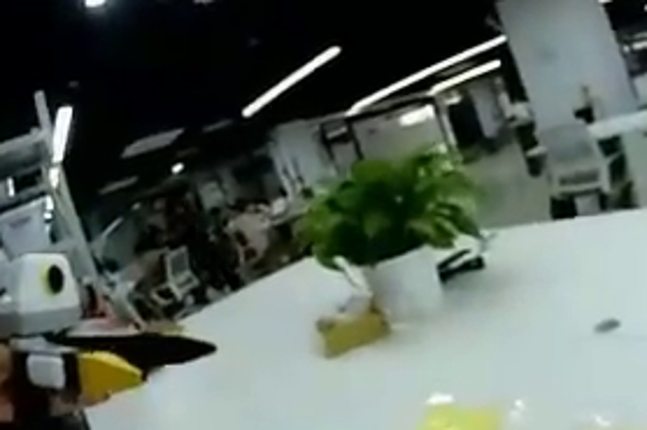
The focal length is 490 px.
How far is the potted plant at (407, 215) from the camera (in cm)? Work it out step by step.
Actual span ≈ 28.7 cm
Edges: (362, 270), (453, 160)
Span in pixels = √((453 − 362)² + (270 − 160)²) = 143 px
Depth = focal length × actual span / span in pixels = 490 × 28.7 / 143 = 98.3 cm
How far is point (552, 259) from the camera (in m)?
1.015
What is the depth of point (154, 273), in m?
5.439
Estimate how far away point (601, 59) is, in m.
5.261
